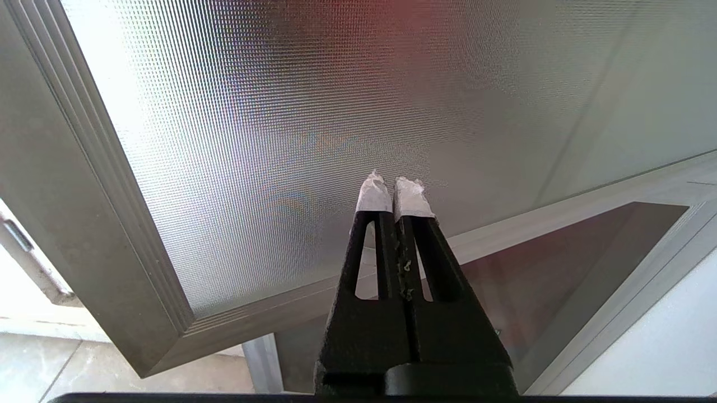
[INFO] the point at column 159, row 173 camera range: 18.2 cm
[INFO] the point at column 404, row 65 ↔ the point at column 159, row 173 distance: 14.8 cm
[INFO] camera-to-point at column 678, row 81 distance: 30.7 cm
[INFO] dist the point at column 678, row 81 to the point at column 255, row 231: 37.2 cm
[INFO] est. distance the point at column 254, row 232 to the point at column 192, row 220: 3.5 cm
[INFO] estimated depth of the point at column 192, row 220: 20.0 cm
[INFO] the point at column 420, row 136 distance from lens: 22.7 cm
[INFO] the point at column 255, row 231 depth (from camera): 21.7 cm
